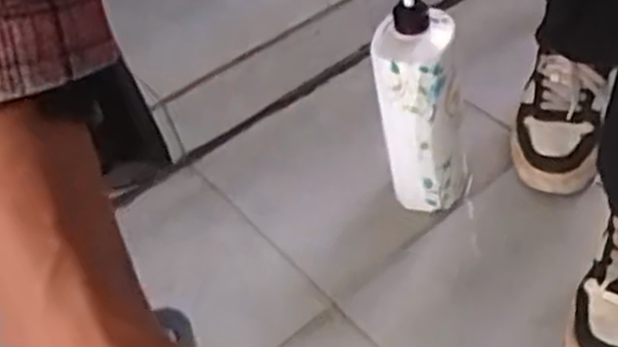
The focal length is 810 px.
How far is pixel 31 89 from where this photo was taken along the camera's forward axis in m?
0.270

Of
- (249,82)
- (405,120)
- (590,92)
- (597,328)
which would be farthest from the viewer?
(249,82)

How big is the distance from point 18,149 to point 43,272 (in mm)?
39

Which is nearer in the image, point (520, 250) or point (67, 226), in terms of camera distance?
point (67, 226)

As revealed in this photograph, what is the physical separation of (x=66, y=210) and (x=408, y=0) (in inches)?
20.10

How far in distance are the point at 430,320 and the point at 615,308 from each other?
0.612ft

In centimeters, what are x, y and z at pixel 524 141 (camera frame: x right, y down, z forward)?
(23.8, -3.4, 87.1)

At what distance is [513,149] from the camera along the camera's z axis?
0.902 metres

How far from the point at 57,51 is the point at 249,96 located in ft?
2.440

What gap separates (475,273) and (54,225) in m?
0.608

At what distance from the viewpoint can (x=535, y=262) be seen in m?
0.809

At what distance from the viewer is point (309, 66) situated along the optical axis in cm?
105.0

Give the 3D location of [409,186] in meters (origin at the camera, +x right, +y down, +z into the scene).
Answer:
(0.107, 0.013, 0.847)

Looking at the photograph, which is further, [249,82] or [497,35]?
[497,35]

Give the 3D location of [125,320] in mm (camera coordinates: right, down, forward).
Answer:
(-58, 48, 288)

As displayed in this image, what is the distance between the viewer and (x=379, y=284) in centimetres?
86.8

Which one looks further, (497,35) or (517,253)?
(497,35)

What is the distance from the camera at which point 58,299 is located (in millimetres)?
276

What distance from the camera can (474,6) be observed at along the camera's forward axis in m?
1.137

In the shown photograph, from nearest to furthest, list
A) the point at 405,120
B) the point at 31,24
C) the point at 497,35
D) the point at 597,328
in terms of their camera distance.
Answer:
the point at 31,24, the point at 597,328, the point at 405,120, the point at 497,35

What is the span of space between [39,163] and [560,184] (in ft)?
2.208

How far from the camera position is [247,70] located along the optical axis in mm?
1009

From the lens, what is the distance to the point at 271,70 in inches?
40.35
